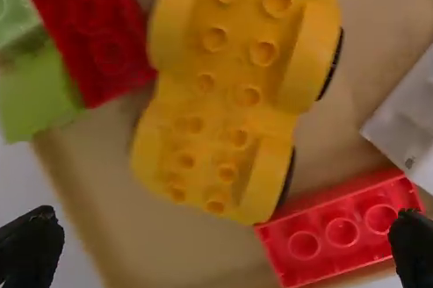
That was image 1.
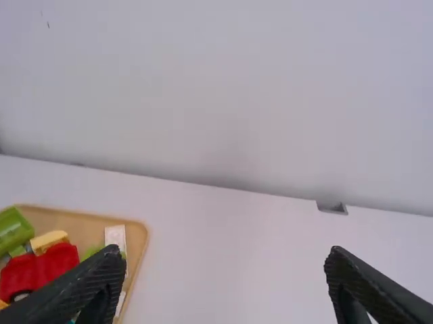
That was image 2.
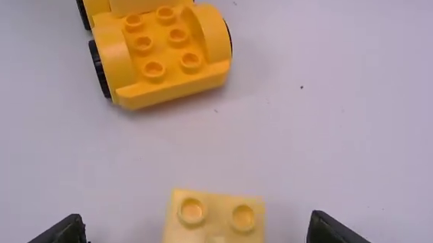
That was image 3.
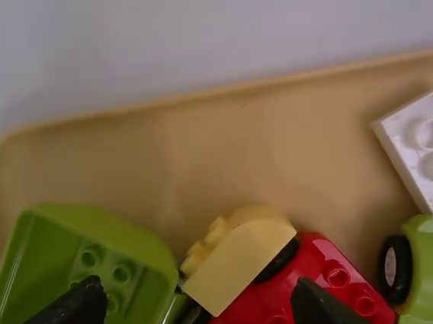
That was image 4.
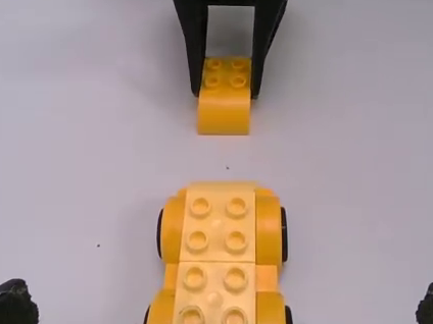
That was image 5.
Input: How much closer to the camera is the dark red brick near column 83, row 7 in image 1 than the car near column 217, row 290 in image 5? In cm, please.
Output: 2.7
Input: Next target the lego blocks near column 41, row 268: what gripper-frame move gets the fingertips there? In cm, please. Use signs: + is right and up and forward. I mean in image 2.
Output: (-25.4, -22.1, 19.5)
